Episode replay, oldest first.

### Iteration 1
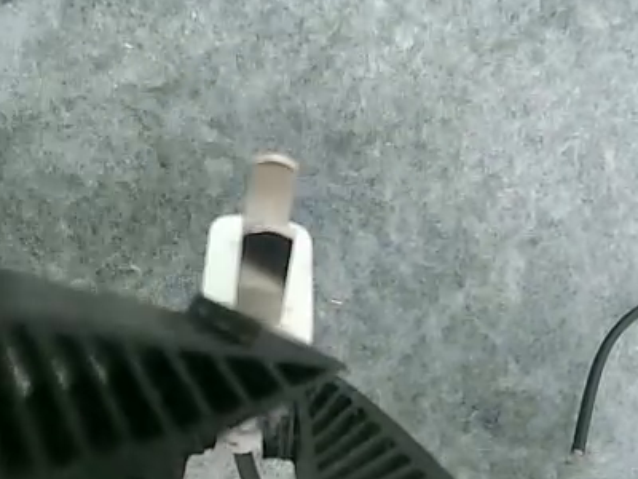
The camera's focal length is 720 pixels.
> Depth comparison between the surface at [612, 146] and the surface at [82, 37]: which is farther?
surface at [612, 146]
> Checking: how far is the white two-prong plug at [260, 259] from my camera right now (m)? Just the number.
0.094
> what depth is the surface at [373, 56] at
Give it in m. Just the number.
0.226

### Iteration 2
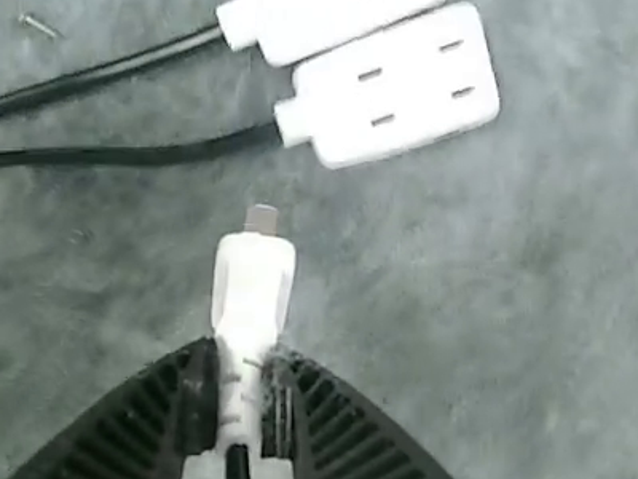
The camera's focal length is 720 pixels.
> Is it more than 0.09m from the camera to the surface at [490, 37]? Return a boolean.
true
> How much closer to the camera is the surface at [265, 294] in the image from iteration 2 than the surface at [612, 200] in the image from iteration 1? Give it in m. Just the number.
0.110
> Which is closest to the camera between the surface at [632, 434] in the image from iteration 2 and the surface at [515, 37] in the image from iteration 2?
surface at [515, 37] in the image from iteration 2
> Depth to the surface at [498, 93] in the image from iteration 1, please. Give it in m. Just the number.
0.235
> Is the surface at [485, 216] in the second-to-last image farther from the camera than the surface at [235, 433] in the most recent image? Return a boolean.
true
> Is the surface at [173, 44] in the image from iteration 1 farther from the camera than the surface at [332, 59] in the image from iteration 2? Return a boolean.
true
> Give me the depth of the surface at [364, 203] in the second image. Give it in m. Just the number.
0.210
